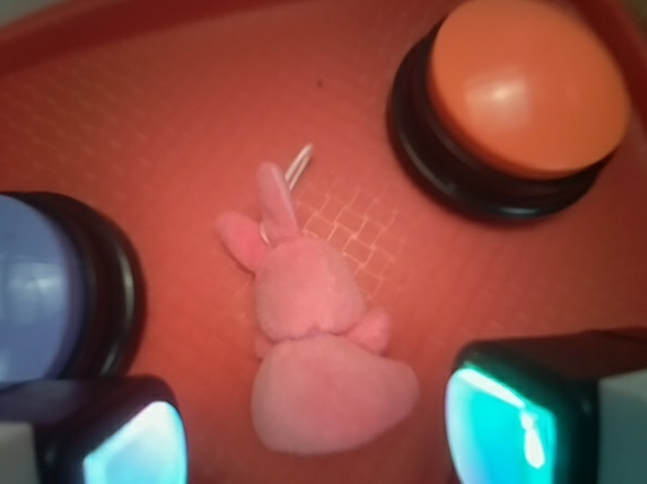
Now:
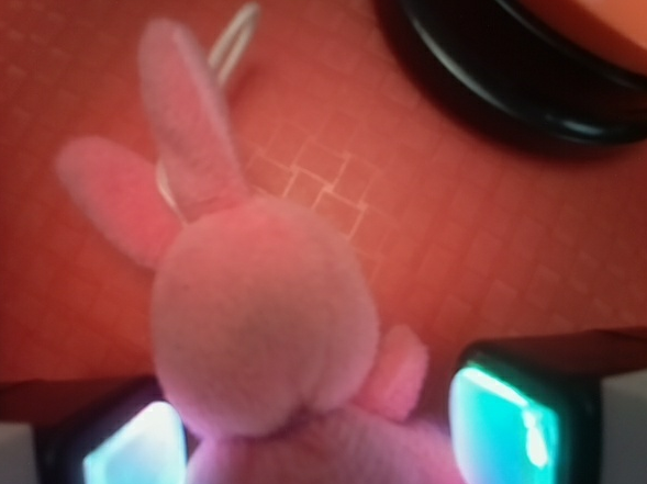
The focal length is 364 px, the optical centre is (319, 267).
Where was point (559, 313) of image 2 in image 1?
[493, 319]
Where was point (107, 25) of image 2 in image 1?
[229, 133]
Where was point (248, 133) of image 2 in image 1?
[309, 202]
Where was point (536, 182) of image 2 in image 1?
[481, 238]
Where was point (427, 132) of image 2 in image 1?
[414, 206]
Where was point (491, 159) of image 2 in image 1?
[453, 223]
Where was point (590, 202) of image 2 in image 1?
[518, 251]
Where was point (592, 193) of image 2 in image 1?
[520, 246]
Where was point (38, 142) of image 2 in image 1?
[188, 198]
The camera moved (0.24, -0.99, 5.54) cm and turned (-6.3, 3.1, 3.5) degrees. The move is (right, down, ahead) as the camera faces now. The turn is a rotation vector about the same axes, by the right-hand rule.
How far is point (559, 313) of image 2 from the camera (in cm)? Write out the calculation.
In image 1: (493, 319)
Lens distortion: too large to triangulate
Depth ≈ 8.1 cm
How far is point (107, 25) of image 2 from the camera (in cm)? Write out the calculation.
In image 1: (229, 133)
Lens distortion: too large to triangulate
Depth ≈ 7.7 cm
